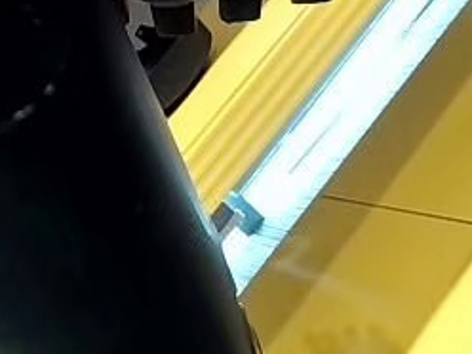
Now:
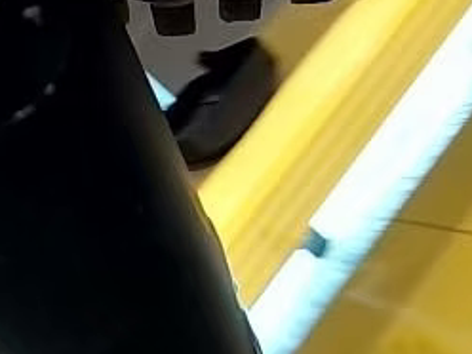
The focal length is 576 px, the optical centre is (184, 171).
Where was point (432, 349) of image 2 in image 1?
[346, 310]
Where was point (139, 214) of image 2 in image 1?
on the gripper
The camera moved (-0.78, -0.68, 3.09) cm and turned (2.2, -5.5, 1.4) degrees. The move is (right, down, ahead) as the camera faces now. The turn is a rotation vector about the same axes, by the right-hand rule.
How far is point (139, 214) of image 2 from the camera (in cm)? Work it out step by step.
Match in image 1: it moves with the camera, so can't triangulate
Estimated depth ~ 7.0 cm
